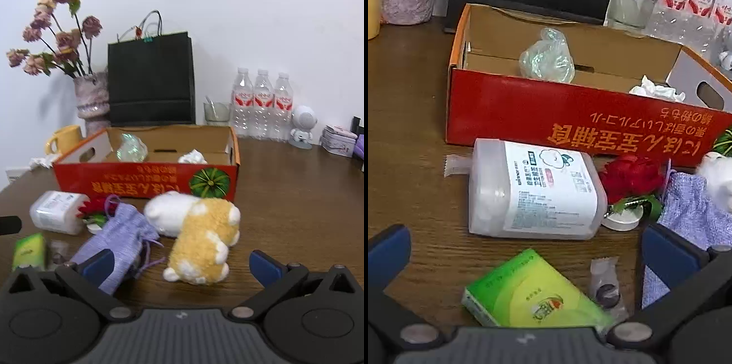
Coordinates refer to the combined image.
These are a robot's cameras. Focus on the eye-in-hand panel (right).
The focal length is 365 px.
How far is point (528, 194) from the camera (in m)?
0.215
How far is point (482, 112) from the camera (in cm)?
29.2
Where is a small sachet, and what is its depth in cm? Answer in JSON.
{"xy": [605, 287], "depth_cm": 20.1}
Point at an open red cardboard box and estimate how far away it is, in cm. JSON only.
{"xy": [578, 114], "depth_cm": 30.1}
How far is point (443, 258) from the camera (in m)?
0.213
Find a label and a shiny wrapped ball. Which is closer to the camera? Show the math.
Label: pixel (534, 197), depth ~ 21.5 cm
Shiny wrapped ball: pixel (546, 57), depth ~ 40.5 cm
Depths: 21.5 < 40.5
Closer to the camera: label
